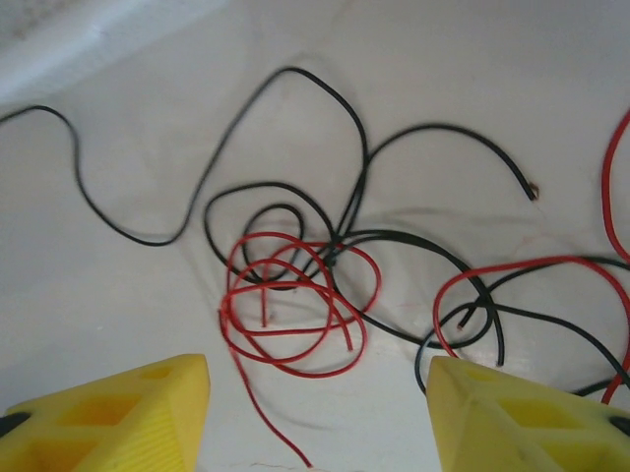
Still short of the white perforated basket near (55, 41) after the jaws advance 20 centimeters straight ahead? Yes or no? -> No.
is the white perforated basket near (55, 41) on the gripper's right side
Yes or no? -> No.
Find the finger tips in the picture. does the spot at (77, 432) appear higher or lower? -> Lower.
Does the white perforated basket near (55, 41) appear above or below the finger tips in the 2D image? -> Above.
